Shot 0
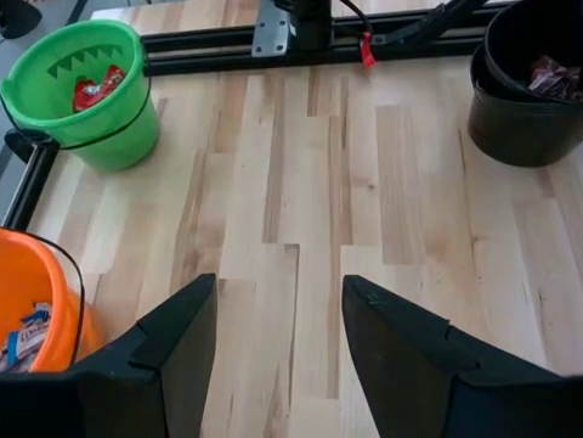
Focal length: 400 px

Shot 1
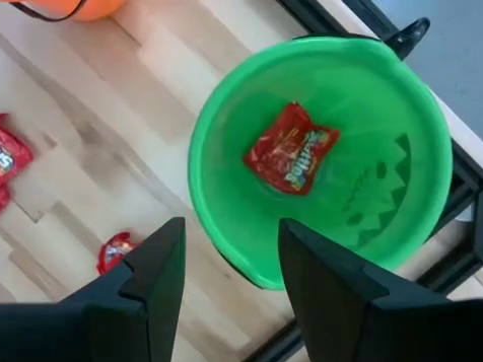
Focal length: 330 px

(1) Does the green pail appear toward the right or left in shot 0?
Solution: left
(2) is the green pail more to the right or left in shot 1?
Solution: right
